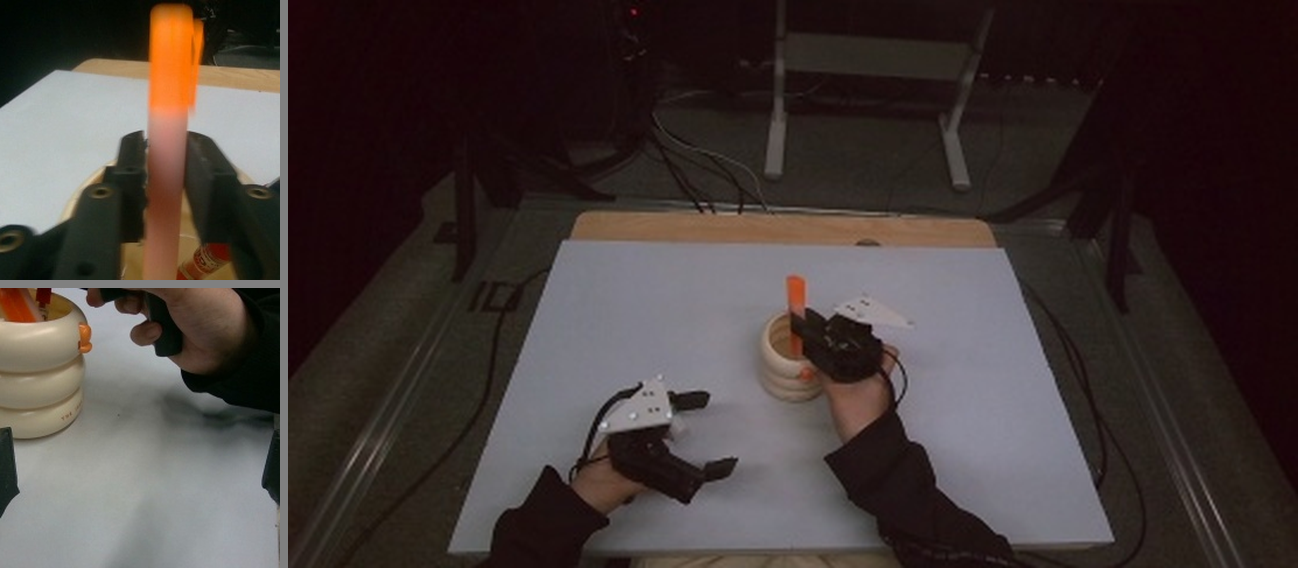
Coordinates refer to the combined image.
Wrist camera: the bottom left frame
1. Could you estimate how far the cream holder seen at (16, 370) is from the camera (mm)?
163 mm
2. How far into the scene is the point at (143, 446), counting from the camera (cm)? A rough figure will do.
24 cm
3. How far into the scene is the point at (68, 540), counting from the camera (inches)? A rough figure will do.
6 in
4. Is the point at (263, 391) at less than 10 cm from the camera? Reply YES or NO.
NO
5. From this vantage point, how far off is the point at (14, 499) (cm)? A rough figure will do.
17 cm
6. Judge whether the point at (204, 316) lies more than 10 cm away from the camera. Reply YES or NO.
YES
